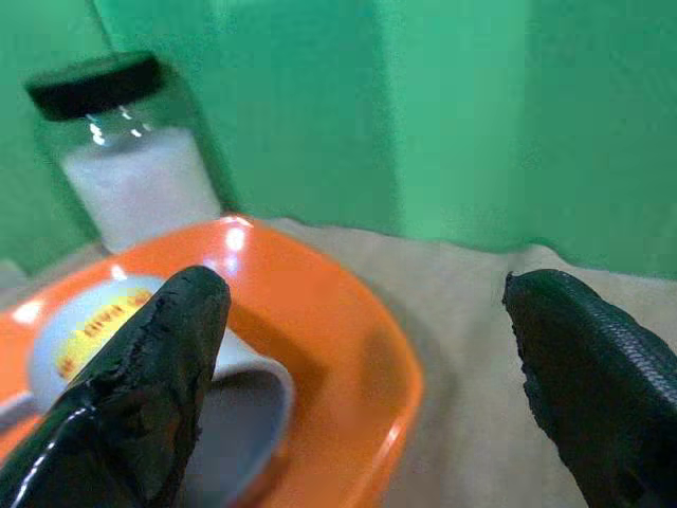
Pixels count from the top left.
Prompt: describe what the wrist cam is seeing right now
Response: Two dark gripper fingers reach in from the lower left and right, with the left one in front of a white or grey cup lying on its side in a shiny orange dish. Behind the dish is a clear jar with a black lid and white contents. The surface is covered in something beige, and the backdrop is green.

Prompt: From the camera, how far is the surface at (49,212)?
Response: 37.1 cm

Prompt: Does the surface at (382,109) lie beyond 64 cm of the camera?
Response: No

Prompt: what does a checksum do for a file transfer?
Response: It lets you check whether the data got corrupted or changed along the way.

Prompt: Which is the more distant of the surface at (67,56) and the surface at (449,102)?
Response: The surface at (67,56)

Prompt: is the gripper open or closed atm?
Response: It's open, with a wide gap between the two fingers.

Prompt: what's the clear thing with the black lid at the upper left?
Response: It's a transparent jar or bottle with something white inside.

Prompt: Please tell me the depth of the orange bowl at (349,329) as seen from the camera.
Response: 20.1 cm

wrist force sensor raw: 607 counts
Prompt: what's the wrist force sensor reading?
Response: The wrist force sensor reads 607 counts.

